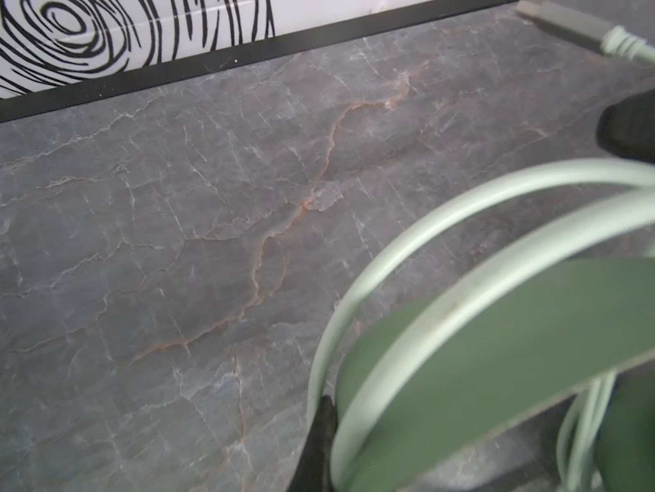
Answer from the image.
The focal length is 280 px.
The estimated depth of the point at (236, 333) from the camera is 6.6 in.
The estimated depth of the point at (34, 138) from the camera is 8.0 in.
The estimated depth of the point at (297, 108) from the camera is 8.1 in.
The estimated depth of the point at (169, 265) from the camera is 7.1 in.
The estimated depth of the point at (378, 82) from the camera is 8.3 in.
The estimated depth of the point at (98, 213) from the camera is 7.4 in.
